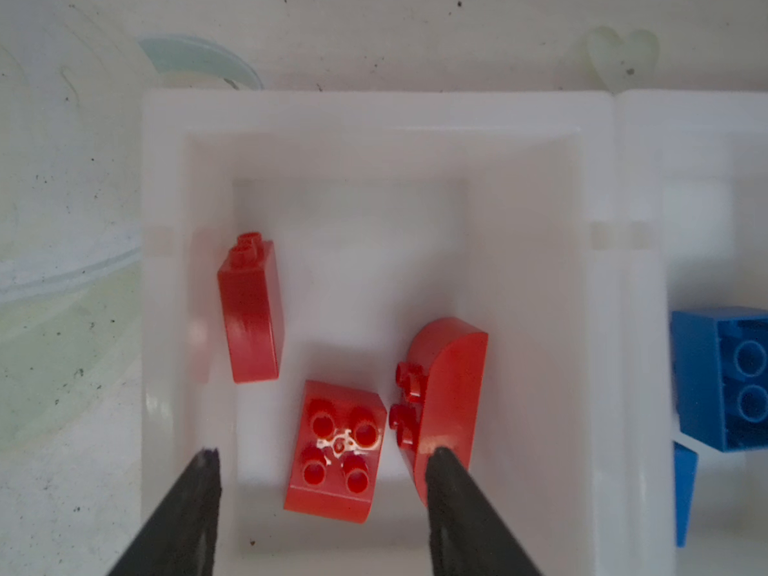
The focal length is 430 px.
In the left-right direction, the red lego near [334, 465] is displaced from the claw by 0.3 cm right.
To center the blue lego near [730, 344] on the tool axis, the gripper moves 15.5 cm right and 2.3 cm down.
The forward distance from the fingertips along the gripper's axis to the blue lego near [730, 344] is 6.8 cm.
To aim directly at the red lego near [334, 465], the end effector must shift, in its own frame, down.
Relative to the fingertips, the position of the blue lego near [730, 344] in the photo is higher.
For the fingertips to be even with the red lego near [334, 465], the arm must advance 4.6 cm.
